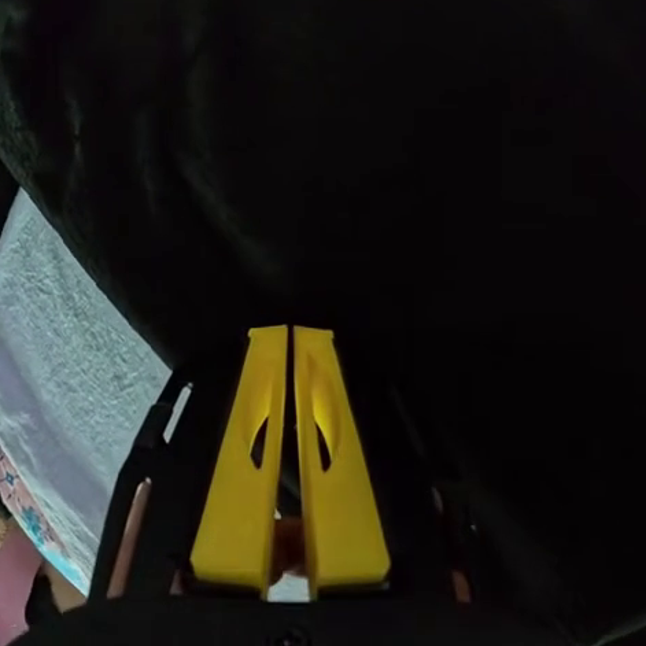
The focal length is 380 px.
For this image, determine the depth of point 47,82.
(a) 20.4 inches (b) 13.9 inches (c) 9.5 inches
(c)
Which has the larger distance to the camera, point 96,243 or point 36,438?
(a) point 96,243 (b) point 36,438
(b)
Compare the depth of point 229,89 and point 484,21. Which is farther?
(a) point 484,21 (b) point 229,89
(b)
Could you estimate how far point 126,316 is from the camera?
(a) 18.2 inches (b) 4.1 inches (c) 8.6 inches (d) 38.3 inches
(c)
